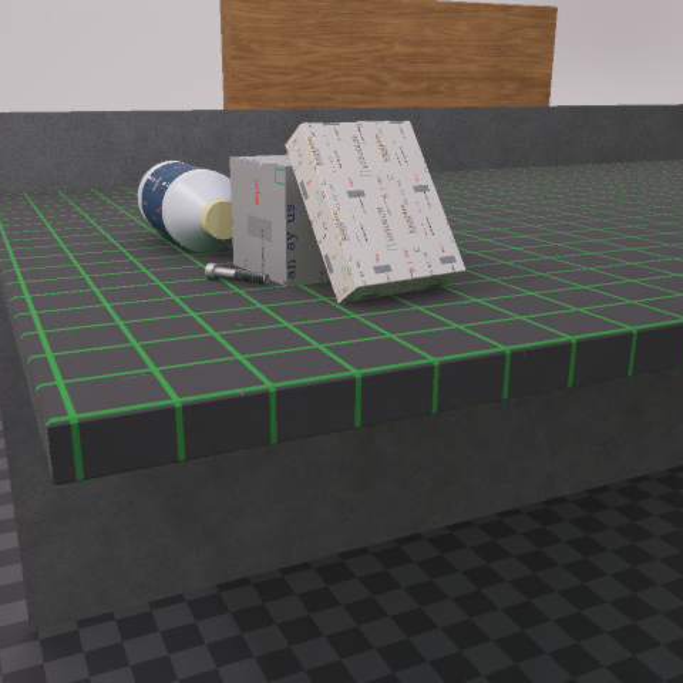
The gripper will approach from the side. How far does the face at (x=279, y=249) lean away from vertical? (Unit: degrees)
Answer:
Roughly 0 degrees.
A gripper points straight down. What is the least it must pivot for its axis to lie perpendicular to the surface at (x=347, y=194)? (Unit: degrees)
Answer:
Roughly 55 degrees.
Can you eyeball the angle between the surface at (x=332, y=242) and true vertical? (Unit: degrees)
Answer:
Roughly 0 degrees.
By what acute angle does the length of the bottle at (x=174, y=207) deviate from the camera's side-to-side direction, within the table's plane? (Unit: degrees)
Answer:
Roughly 63 degrees.
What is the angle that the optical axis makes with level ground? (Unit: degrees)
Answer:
Roughly 18 degrees.
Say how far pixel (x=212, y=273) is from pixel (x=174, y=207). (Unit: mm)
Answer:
Roughly 103 millimetres.
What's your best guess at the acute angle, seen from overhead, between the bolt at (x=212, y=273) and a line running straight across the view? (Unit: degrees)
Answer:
Roughly 28 degrees.
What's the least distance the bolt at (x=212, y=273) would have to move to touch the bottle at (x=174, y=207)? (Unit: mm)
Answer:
Roughly 51 millimetres.
